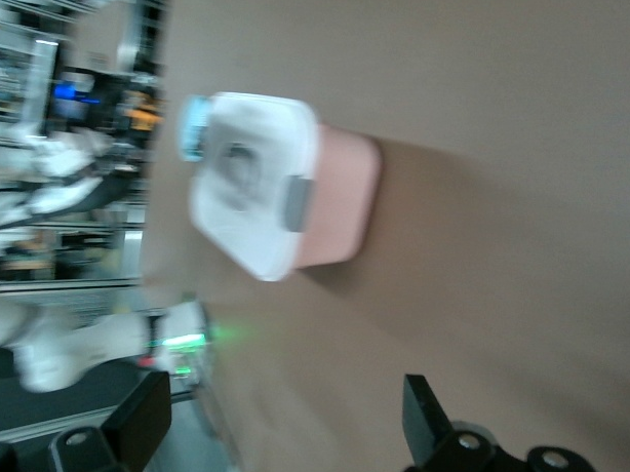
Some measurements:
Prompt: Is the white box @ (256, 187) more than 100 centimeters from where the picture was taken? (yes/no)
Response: No.

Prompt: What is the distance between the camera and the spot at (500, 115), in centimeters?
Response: 43.2 centimeters.

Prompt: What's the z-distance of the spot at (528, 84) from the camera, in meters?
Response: 0.410 meters.

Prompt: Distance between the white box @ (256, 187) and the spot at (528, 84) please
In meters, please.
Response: 0.335 meters.

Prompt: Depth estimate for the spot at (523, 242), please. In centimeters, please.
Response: 41.1 centimeters.

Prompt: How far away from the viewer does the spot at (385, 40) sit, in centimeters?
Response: 56.4 centimeters.

